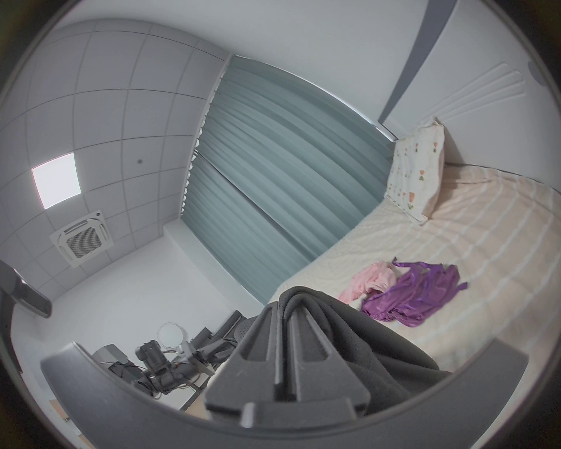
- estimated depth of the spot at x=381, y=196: 1.35 meters
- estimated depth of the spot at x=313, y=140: 1.43 meters
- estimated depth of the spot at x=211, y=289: 2.78 meters
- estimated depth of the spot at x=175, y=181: 2.41 meters
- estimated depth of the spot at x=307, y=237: 1.91 meters
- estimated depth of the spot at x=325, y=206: 1.65 meters
